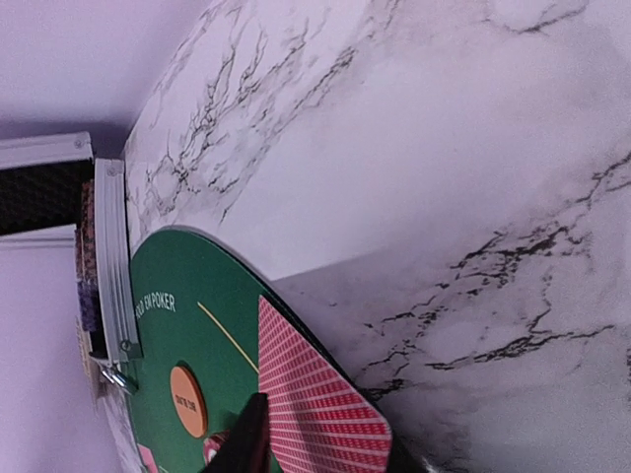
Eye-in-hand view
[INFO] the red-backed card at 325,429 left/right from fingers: 4mm to the right
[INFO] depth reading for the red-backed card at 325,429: 82mm
